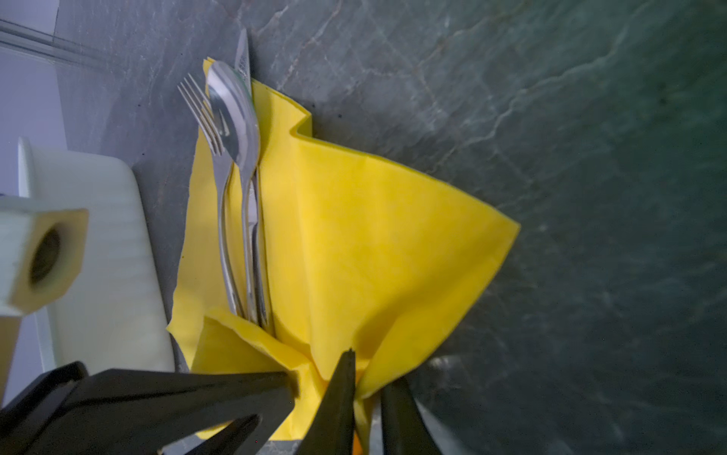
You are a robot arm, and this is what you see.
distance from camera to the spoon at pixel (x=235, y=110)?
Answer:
4.5 inches
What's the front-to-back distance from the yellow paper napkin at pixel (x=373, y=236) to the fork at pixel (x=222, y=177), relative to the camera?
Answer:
2.3 inches
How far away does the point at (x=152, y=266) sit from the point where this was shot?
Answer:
9.2 inches
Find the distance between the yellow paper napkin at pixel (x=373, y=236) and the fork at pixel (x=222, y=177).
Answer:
4.3 inches
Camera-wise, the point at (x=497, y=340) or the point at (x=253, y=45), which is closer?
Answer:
the point at (x=497, y=340)
